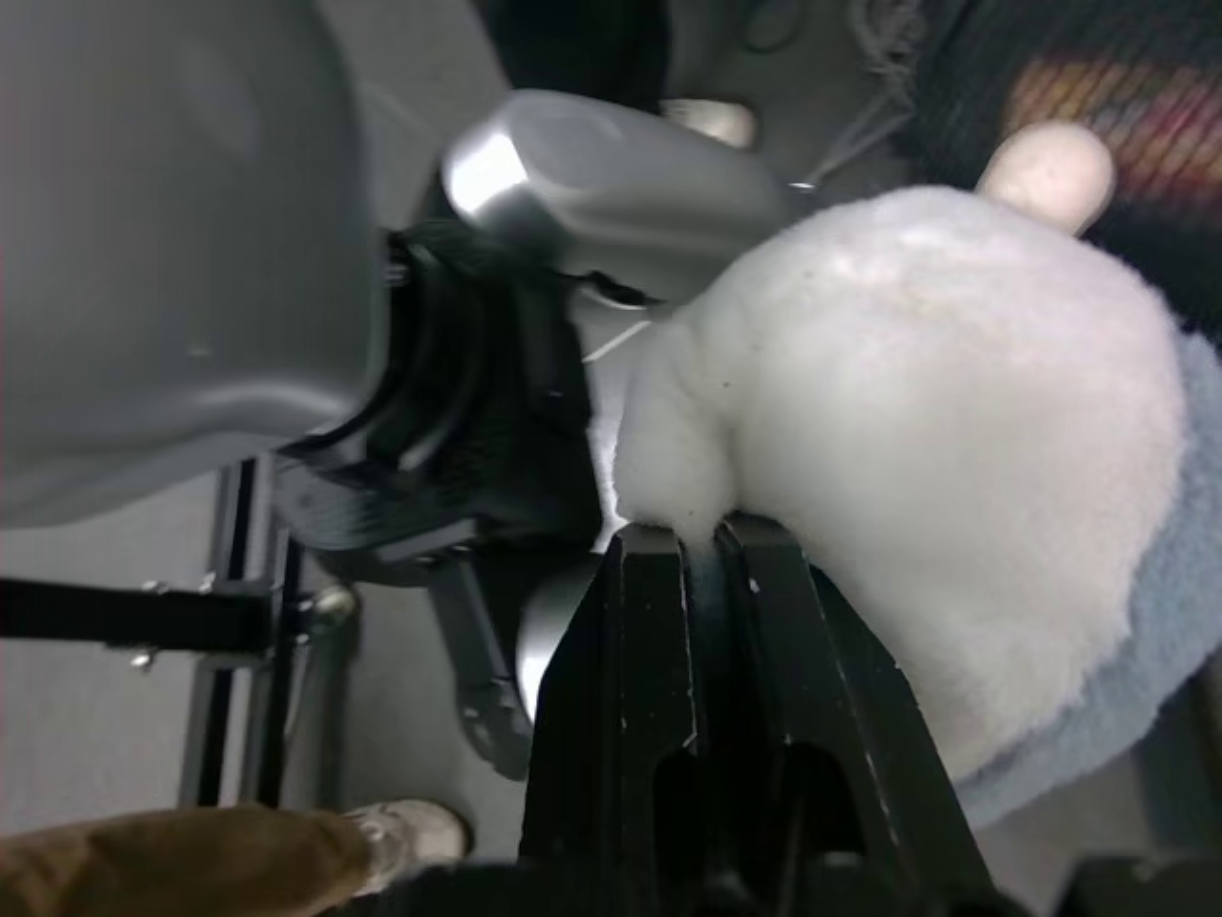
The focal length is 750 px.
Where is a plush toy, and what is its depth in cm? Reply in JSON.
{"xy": [955, 383], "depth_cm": 8.9}
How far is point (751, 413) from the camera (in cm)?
9.8
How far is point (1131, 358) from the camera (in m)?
0.088
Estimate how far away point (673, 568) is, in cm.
8.0
